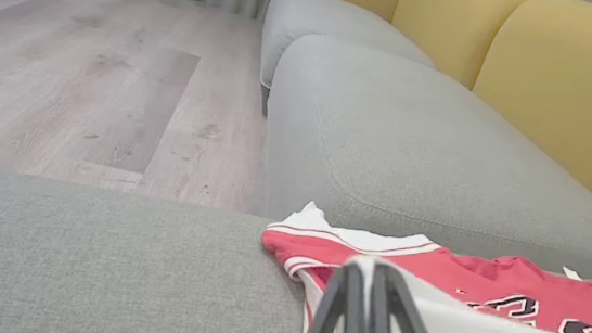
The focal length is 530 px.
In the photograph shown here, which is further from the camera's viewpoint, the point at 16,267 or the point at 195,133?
the point at 195,133

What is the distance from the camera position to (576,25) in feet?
4.155

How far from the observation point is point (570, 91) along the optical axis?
1166 mm

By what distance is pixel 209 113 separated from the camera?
5.774ft

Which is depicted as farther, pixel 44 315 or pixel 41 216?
pixel 41 216

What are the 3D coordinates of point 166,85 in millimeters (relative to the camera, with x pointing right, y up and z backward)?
(-432, 268, -1907)

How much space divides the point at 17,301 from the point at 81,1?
2.651 metres

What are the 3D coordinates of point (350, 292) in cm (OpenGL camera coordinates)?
(0.9, -2.2, -9.0)

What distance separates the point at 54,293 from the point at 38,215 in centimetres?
9.5

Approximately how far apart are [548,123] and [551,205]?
55.3 cm

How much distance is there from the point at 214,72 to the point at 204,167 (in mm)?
897

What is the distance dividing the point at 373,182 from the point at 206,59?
1.806 m

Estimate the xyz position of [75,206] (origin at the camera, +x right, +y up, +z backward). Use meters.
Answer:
(-0.158, -0.030, -0.403)

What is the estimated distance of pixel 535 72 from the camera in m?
1.342

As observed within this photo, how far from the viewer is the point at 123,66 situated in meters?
1.946

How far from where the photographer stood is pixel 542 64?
4.342 feet

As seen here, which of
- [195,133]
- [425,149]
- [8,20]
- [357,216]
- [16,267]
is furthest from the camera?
[8,20]

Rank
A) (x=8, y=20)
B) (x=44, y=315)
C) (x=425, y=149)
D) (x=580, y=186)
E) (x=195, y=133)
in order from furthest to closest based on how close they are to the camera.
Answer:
(x=8, y=20), (x=195, y=133), (x=580, y=186), (x=425, y=149), (x=44, y=315)

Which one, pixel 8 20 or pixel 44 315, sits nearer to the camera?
pixel 44 315

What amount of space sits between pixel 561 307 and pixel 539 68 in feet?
3.612

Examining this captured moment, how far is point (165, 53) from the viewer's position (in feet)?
7.418

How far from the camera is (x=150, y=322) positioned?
0.290 metres

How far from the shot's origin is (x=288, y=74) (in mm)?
1325
